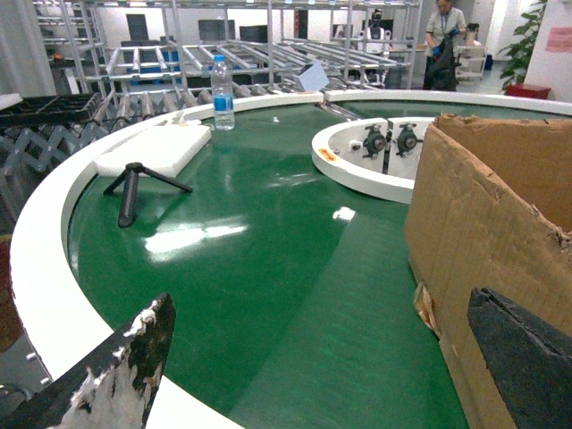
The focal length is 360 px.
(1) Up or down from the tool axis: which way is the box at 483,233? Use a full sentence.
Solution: In the gripper's frame, pointing straight at the box at 483,233 requires the gripper to move down.
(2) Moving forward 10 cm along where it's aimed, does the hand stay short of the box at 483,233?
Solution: Yes
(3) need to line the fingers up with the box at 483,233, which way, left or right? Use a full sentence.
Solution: Compared with the jaws, the box at 483,233 is off to the right.
